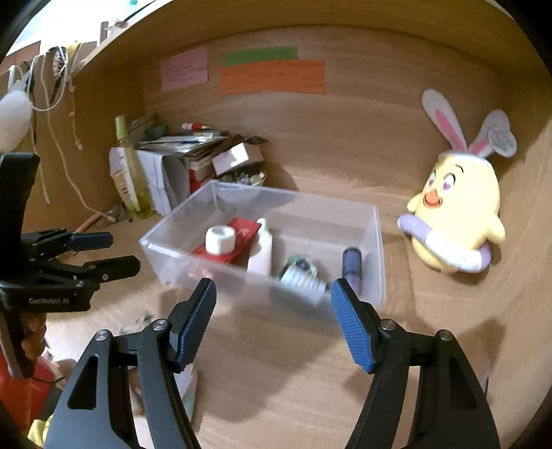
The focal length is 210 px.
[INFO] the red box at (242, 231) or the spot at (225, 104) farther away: The spot at (225, 104)
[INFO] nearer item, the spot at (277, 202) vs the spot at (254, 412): The spot at (254, 412)
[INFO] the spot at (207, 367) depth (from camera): 0.175 m
